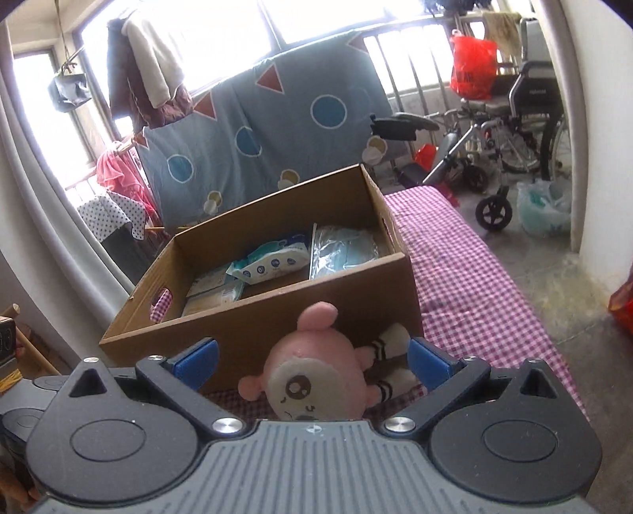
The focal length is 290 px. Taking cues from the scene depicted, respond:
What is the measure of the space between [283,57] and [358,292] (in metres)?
1.680

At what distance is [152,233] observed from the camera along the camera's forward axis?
202.1 centimetres

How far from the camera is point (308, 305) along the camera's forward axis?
0.242 meters

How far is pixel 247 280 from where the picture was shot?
45.6 centimetres

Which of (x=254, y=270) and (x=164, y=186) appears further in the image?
(x=164, y=186)

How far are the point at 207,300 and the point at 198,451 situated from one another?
0.439m

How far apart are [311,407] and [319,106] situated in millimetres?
1687

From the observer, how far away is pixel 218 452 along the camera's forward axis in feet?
0.157

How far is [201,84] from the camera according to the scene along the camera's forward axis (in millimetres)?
1558

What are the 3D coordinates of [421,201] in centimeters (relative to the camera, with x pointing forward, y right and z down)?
(52.5, 20.1, -13.1)

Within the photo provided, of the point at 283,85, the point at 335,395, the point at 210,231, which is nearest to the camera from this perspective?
the point at 335,395

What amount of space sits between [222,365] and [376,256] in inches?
9.46

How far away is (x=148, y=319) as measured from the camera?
1.302 feet

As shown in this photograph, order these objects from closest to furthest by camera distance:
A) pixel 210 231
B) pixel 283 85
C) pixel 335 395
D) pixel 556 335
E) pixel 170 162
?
1. pixel 335 395
2. pixel 210 231
3. pixel 556 335
4. pixel 283 85
5. pixel 170 162

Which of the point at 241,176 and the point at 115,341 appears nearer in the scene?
the point at 115,341

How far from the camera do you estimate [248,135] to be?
1.652 metres

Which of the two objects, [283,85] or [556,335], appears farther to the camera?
[283,85]

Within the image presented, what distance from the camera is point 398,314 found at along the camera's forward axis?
245mm

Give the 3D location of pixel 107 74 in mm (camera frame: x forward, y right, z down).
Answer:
(898, -978, -920)

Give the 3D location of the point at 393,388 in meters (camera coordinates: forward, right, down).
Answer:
(0.225, 0.065, 0.097)

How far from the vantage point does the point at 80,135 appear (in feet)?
5.526

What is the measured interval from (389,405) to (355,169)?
13.70 inches

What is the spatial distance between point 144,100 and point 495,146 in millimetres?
1550
